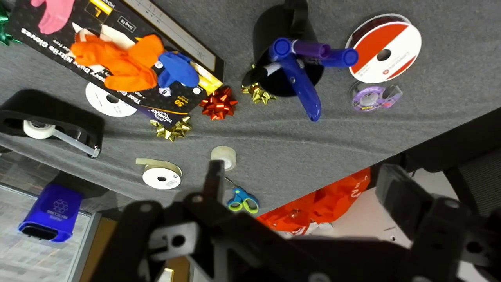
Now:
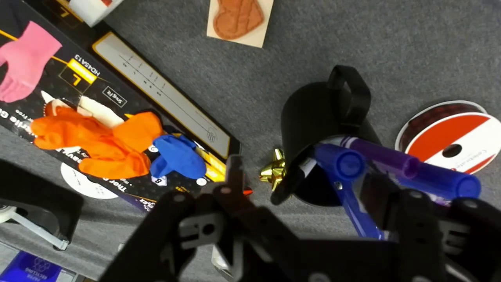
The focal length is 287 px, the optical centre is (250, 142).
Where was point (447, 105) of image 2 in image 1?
[379, 18]
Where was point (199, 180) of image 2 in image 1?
[194, 89]
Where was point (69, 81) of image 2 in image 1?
[92, 13]
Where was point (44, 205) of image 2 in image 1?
[76, 123]
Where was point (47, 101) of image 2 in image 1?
[76, 31]
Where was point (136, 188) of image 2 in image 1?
[147, 100]
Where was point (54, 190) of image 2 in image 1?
[81, 113]
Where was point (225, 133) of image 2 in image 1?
[211, 53]
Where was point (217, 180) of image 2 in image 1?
[208, 89]
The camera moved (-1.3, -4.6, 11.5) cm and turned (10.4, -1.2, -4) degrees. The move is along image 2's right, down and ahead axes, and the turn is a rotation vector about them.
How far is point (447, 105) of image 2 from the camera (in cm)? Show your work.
Match in image 1: (379, 18)
Lens distortion: small
Without the rotation = (379, 18) rotated by (-10.4, 1.2, 4) degrees = (385, 84)
Shift in x = 385 - 447 = -62 px
Pixels from centre = 385 - 250 = 135 px
Depth = (focal length × move right - pixels from centre × move ahead) / shift = (287 × (-1.3) - 135 × 11.5) / (-62) = (-373.1 - 1552.5) / (-62) = -1925.6 / (-62) = 31.1 cm
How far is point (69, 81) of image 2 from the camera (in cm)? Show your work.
Match in image 1: (92, 13)
Lens distortion: small
Without the rotation = (92, 13) rotated by (-10.4, 1.2, 4) degrees = (116, 63)
Shift in x = 116 - 69 = 47 px
Pixels from centre = 116 - 250 = -134 px
Depth = (focal length × move right - pixels from centre × move ahead) / shift = (287 × (-1.3) - (-134) × 11.5) / 47 = (-373.1 - (-1541)) / 47 = 1167.9 / 47 = 24.8 cm
